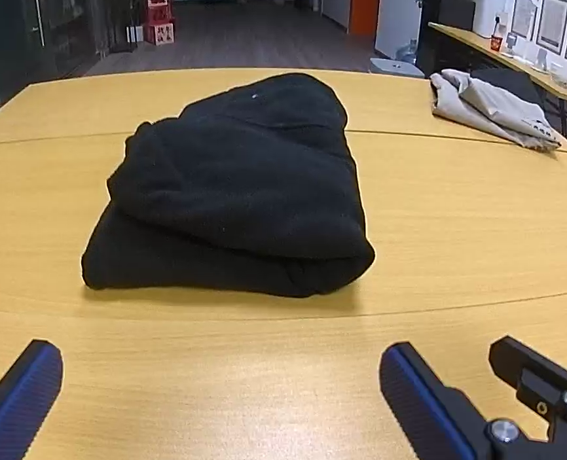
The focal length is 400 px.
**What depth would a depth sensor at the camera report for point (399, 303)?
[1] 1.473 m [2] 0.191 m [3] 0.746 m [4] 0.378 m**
4

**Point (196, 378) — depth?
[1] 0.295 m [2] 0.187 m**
1

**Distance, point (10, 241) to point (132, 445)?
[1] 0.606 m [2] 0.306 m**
2

